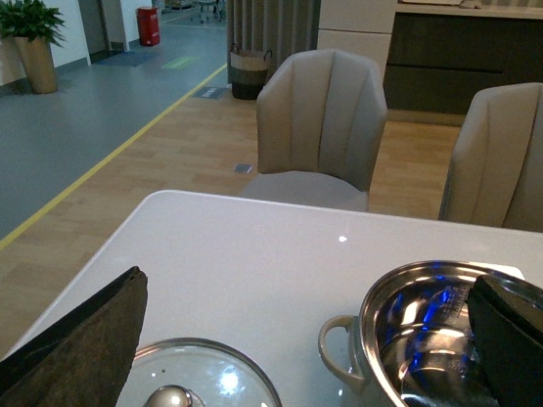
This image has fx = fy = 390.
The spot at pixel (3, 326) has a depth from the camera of 150 cm.
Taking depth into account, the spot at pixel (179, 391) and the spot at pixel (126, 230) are 42 cm apart.
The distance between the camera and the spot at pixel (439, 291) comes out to 44 cm.
